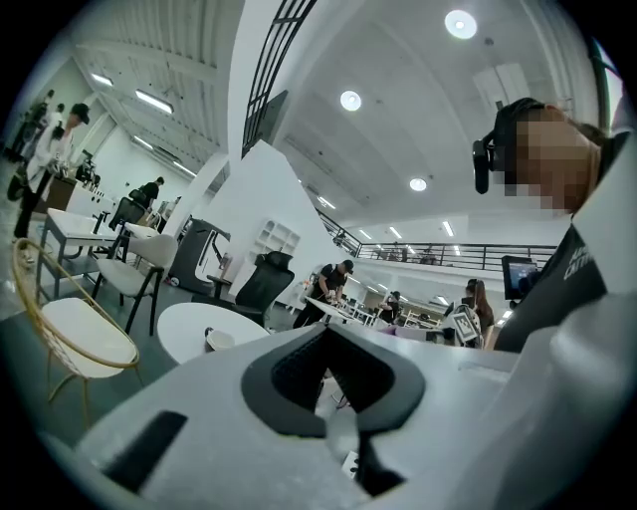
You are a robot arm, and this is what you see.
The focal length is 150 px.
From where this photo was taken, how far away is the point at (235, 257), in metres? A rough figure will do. 3.20
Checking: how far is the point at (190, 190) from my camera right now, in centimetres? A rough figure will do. 201
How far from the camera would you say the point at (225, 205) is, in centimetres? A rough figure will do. 307
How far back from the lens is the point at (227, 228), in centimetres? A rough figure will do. 310
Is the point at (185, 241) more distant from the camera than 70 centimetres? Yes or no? yes
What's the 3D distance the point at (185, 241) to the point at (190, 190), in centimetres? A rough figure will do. 101
